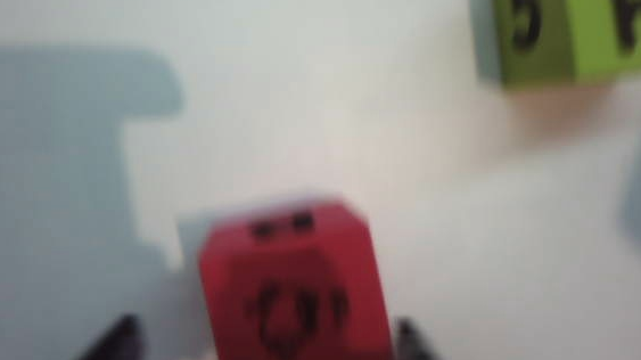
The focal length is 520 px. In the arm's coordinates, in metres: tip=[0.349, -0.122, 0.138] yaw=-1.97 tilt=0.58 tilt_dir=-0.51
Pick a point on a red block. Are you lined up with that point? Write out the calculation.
Red block: pixel (292, 287)
Spot straight below the gripper: (268, 276)
Offset right in the picture ≈ 0.007 m
Offset up in the picture ≈ -0.003 m
Picture right, in the arm's axes = (cos(yaw), sin(yaw)) = (cos(-1.97), sin(-1.97)) = (-0.389, -0.921)
Picture up, in the arm's axes = (-sin(yaw), cos(yaw)) = (0.921, -0.389)
Move = offset right × picture right + offset up × picture up = 0.007 × (-0.389, -0.921) + (-0.003) × (0.921, -0.389) = (-0.005, -0.005) m
New position = tip + move = (0.349, -0.122) + (-0.005, -0.005) = (0.344, -0.127) m
Distance to move = √((-0.005)² + (-0.005)²) = 0.007 m
Lined up (within 0.02 m)? 0.007 < 0.02, so yes
